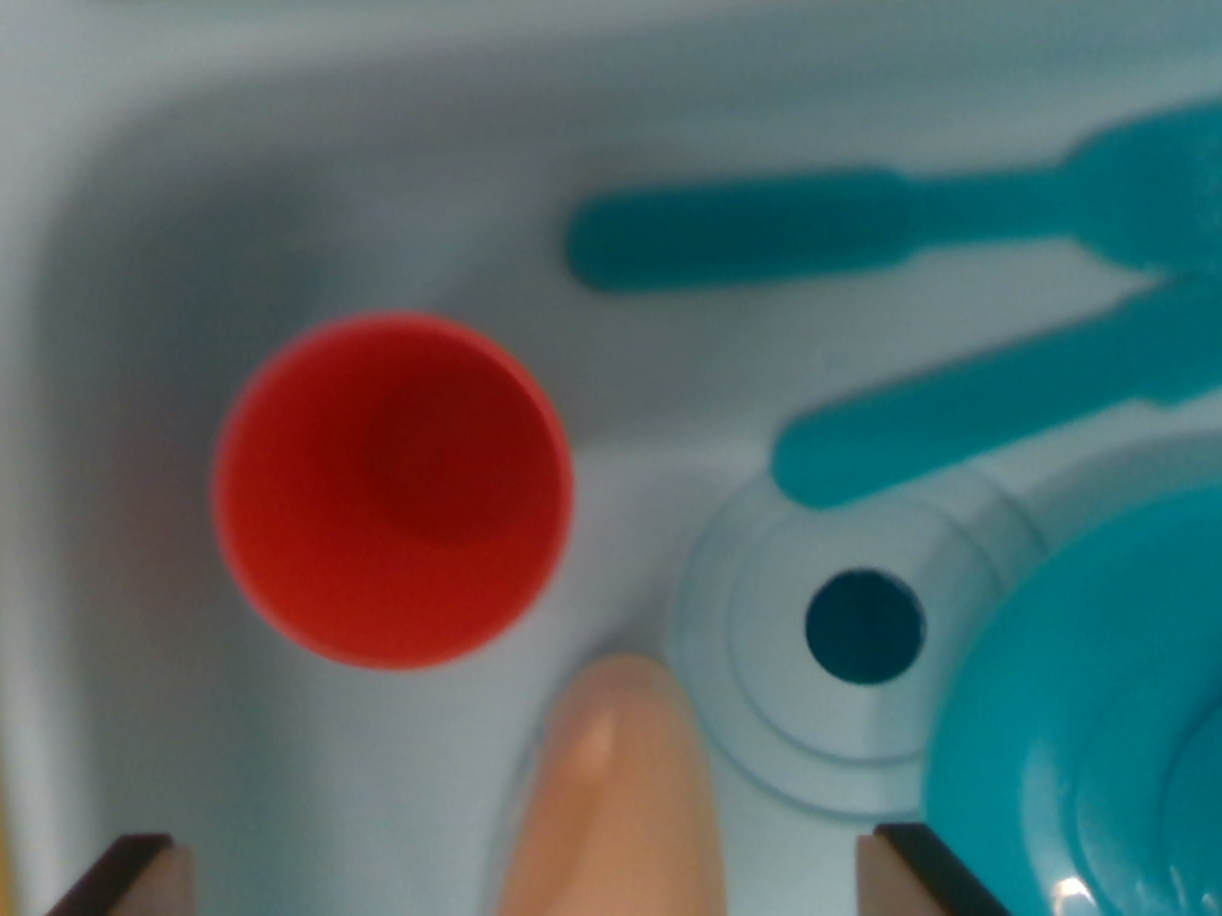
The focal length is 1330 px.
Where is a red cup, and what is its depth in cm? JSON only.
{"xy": [394, 492], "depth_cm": 20.3}
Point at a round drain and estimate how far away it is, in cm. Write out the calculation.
Location: (864, 626)
Edge pixels: (756, 780), (899, 489)
Apparent span = √((899 − 756)² + (780 − 489)²) = 324 px
Physical span ≈ 5.0 cm
Depth = focal length × physical span / apparent span = 1330 × 5.0 / 324 = 20.5 cm
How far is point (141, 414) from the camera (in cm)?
17.0
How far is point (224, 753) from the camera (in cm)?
18.5
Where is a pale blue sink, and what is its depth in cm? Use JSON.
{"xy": [151, 195], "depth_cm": 16.3}
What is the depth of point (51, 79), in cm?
14.3
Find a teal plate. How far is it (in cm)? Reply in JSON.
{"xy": [1113, 720], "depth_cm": 19.4}
